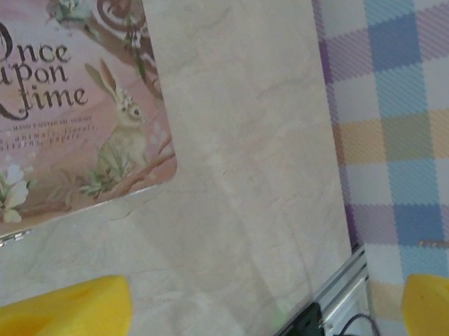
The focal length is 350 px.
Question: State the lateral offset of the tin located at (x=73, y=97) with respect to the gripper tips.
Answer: left by 124mm

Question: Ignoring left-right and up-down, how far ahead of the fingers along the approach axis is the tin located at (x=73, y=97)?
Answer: 154mm

